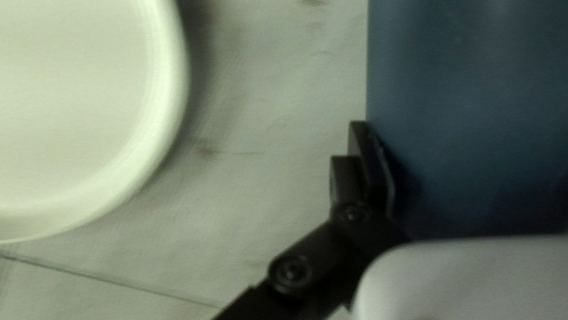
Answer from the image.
the surface at (208,77) z-depth: 31 cm
depth at the surface at (251,239): 37 cm
nearer of the surface at (271,118) and the surface at (19,36): The surface at (19,36)
the surface at (71,225) camera range: 30 cm
